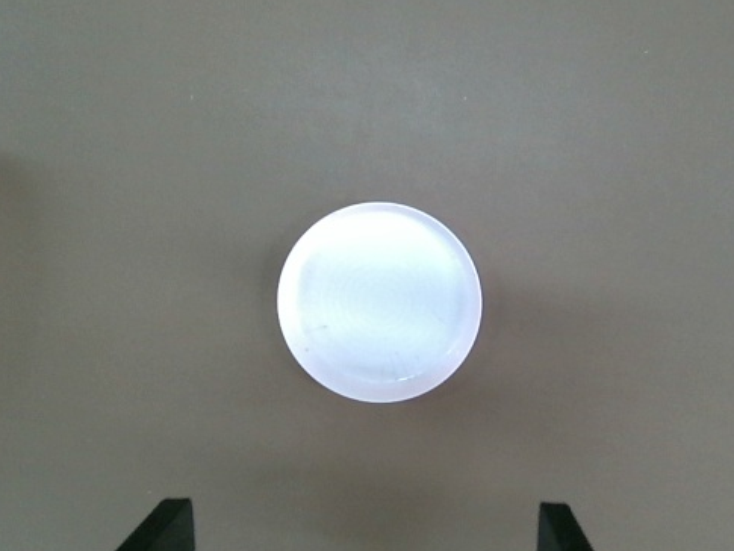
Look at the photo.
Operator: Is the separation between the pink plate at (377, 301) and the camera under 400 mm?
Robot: No
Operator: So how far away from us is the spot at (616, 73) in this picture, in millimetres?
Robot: 500
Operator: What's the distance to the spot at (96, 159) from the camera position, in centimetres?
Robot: 55.3
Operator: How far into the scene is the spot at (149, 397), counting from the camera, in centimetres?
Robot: 58.5
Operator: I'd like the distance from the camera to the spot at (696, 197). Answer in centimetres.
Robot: 50.9
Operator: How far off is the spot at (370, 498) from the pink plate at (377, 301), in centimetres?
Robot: 20.3
